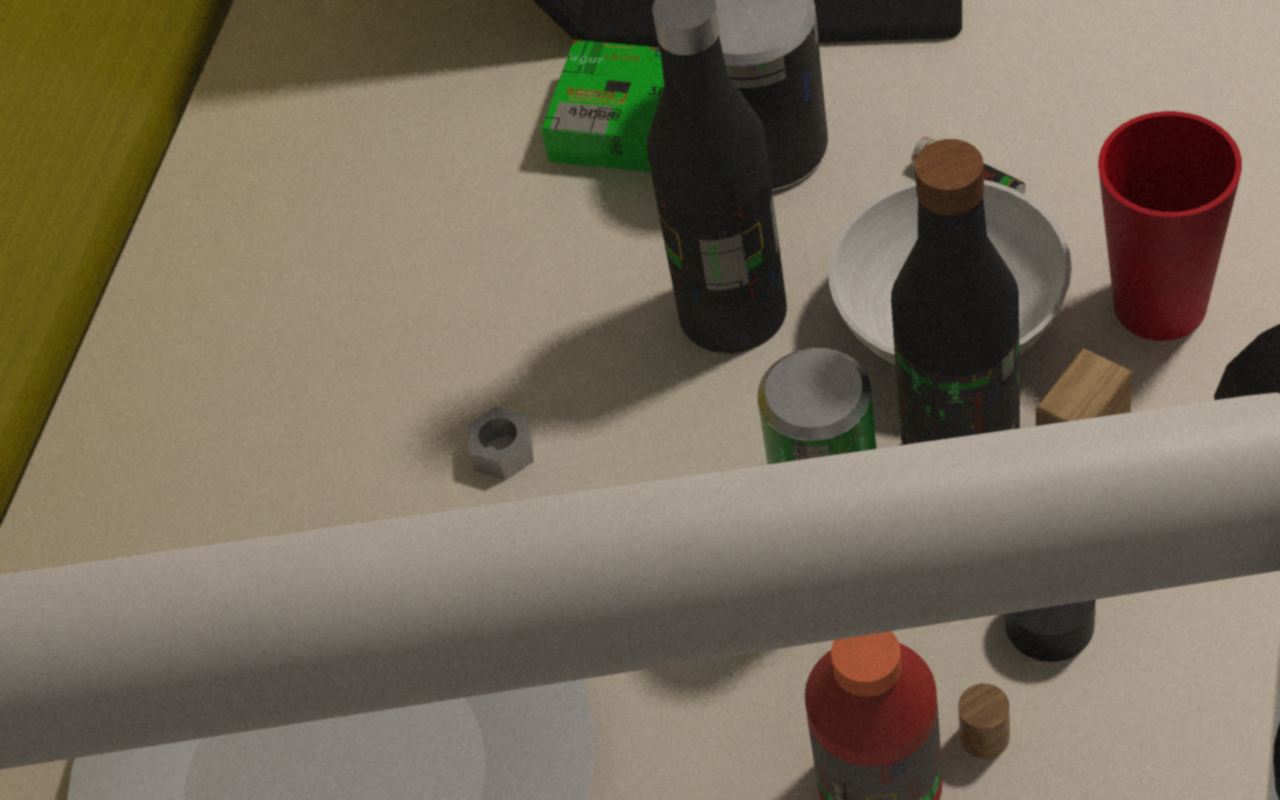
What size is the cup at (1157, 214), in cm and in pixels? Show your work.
Actual size ≈ 12.3 cm
Endpoints: (1129, 330), (1182, 112)
Apparent size = √((1182 − 1129)² + (330 − 112)²) = 224 px
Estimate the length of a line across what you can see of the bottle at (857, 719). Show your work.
Actual size ≈ 5.7 cm
Endpoints: (808, 724), (937, 713)
Apparent size = √((937 − 808)² + (724 − 713)²) = 129 px
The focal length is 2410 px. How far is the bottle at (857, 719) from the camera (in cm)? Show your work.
Distance from the camera = focal length × actual size / apparent size = 2410 × 5.7 / 129 = 106.5 cm
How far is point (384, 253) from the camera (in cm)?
138.2
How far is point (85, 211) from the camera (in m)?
1.38
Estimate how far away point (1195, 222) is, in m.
1.18
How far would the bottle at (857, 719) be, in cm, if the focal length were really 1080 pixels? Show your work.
Distance from the camera = focal length × actual size / apparent size = 1080 × 5.7 / 129 = 47.7 cm
